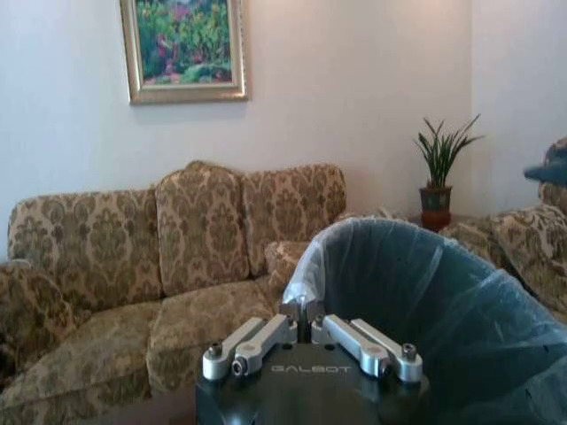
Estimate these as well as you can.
In terms of distance to the camera, which is greater: the spot at pixel (x=223, y=26) or the spot at pixel (x=94, y=358)? Use a full sentence.
=> As for the spot at pixel (x=223, y=26) and the spot at pixel (x=94, y=358), the farther away is the spot at pixel (x=223, y=26).
What depth would a depth sensor at the camera report for the spot at pixel (x=416, y=174)? Use a full sentence.
=> The distance between the lens and the spot at pixel (x=416, y=174) is 2.71 m.
Which of these is closer to the viewer: the spot at pixel (x=408, y=181) or the spot at pixel (x=182, y=167)? Use a full sentence.
=> Looking at the spot at pixel (x=408, y=181) and the spot at pixel (x=182, y=167), the camera sits closer to the spot at pixel (x=182, y=167).
For this image, determine the depth of the spot at pixel (x=19, y=321). Use a full sentence.
=> The spot at pixel (x=19, y=321) has a depth from the camera of 1.17 m.
Find the distance between the spot at pixel (x=31, y=384) and the camera. Use a full sentence.
=> Relative to the camera, the spot at pixel (x=31, y=384) sits at a depth of 1.06 m.
